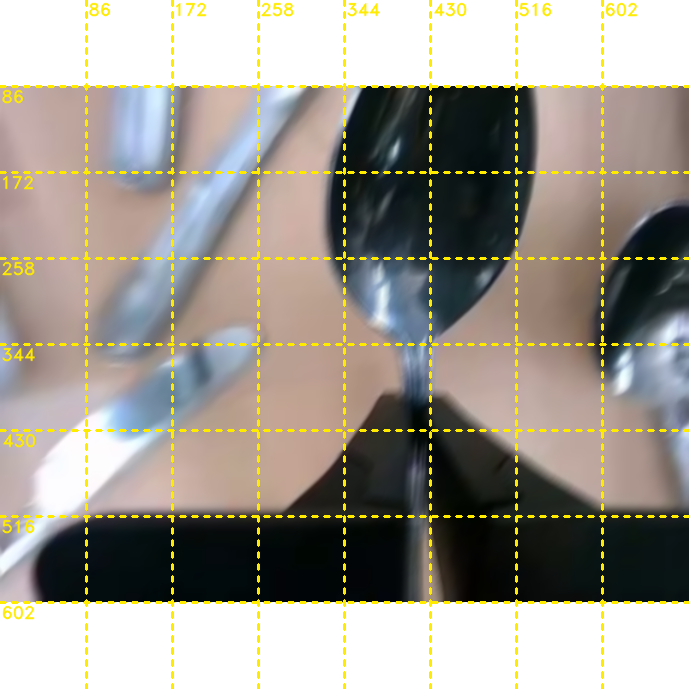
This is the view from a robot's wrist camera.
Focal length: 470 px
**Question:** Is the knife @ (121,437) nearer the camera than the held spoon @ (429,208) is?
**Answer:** nope

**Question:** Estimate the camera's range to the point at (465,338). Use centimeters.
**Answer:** 14.3 cm

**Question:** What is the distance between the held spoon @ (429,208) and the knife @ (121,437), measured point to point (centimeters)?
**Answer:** 13.9 cm

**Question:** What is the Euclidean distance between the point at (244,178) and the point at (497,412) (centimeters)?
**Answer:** 10.6 cm

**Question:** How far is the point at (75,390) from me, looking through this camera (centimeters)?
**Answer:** 17.1 cm

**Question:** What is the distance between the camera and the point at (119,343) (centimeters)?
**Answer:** 16.3 cm

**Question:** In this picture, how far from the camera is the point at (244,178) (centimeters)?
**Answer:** 14.2 cm

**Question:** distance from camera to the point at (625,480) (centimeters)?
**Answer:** 14.5 cm

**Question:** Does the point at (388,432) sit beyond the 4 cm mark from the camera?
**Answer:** yep

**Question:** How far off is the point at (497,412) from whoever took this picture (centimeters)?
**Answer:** 14.7 cm

